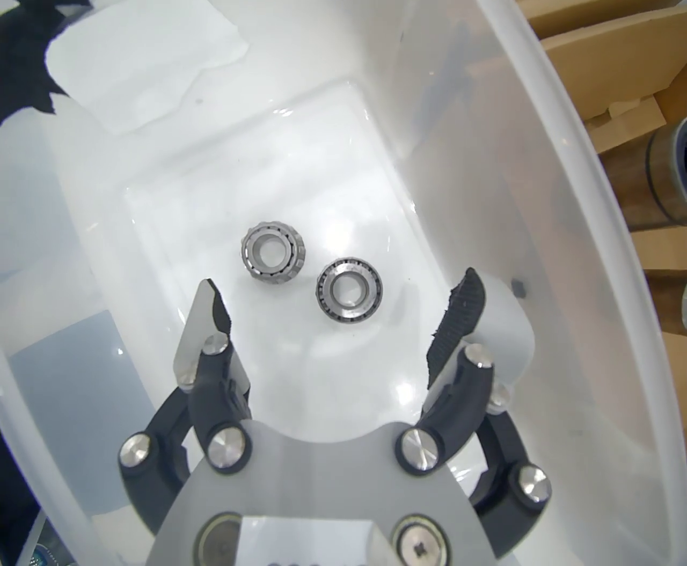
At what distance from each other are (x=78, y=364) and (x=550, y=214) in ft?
0.89

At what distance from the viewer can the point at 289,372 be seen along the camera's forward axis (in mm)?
163

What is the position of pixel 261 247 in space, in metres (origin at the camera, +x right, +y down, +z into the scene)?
(-0.046, -0.014, 0.155)

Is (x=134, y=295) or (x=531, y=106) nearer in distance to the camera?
(x=531, y=106)

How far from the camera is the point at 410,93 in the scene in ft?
0.41

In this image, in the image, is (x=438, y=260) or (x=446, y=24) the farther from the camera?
(x=438, y=260)

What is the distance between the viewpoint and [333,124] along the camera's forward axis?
0.16m

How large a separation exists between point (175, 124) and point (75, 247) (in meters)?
0.11

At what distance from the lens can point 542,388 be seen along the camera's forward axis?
0.399 ft

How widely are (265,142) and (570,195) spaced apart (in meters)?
0.16

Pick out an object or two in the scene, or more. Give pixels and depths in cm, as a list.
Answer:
- bin (563, 214): 7.6 cm

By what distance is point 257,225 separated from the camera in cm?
15.0

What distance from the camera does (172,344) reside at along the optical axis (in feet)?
0.53

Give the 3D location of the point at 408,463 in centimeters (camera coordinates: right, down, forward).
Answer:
(1.5, 4.2, 5.3)

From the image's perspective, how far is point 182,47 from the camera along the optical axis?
3.98 inches

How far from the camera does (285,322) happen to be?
0.535ft

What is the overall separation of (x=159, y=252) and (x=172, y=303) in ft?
0.11

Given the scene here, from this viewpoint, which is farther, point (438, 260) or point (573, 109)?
point (438, 260)
